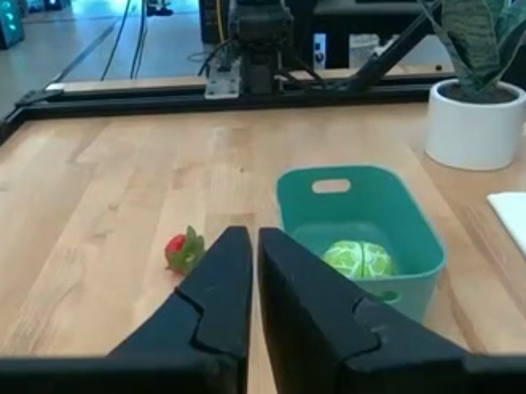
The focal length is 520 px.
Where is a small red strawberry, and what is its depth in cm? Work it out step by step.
Location: (185, 246)
Edge pixels: (170, 268), (198, 235)
Apparent size = √((198 - 170)² + (268 - 235)²) = 43 px
True size ≈ 3.5 cm
Depth = focal length × true size / apparent size = 520 × 3.5 / 43 = 42.3 cm
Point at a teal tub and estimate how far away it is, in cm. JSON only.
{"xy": [349, 201], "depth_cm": 46.5}
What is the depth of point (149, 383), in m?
0.035
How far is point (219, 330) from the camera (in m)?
0.064
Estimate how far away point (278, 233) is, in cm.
10.4
